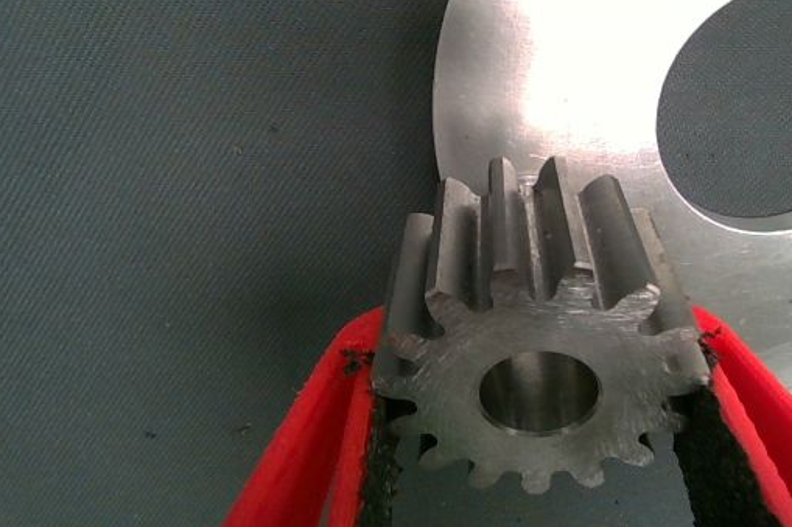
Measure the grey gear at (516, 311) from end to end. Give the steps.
Actual size ≈ 4.7 cm
Endpoints: (461, 184), (592, 485)
Apparent size = √((592 − 461)² + (485 − 184)²) = 328 px
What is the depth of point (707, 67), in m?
0.118
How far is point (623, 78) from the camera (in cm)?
11.2
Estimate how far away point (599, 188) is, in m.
0.090
